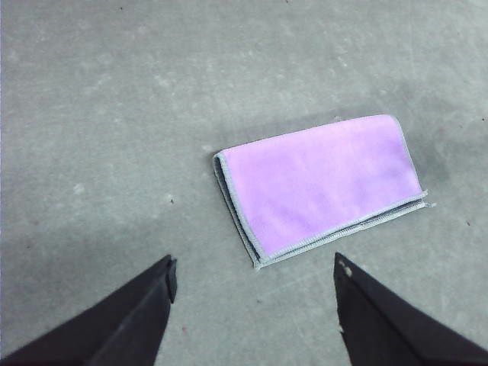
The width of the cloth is 0.123m.
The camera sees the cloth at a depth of 0.366m.
